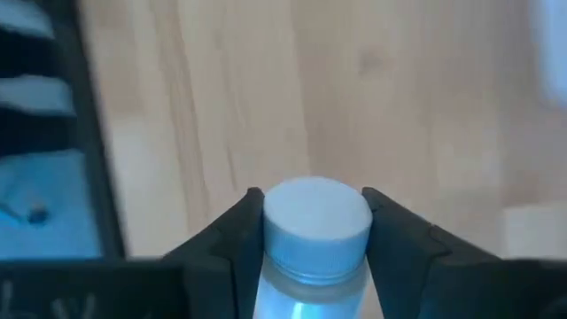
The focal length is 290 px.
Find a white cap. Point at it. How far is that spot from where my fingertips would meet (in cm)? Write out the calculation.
Where the fingertips would meet: at (310, 208), depth ≈ 10.9 cm
White cap: at (317, 215), depth ≈ 8.4 cm
Ahead = object depth - fingertip depth = 8.4 - 10.9 = -2.5 cm
Right of the fingertips ≈ 0.0 cm
Down from the fingertips ≈ -0.2 cm
Straight-line distance = √(ahead² + right² + down²) = √((-2.5)² + 0.0² + (-0.2)²) = 2.5 cm
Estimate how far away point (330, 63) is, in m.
0.21
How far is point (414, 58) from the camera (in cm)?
20.0
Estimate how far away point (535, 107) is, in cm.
19.0
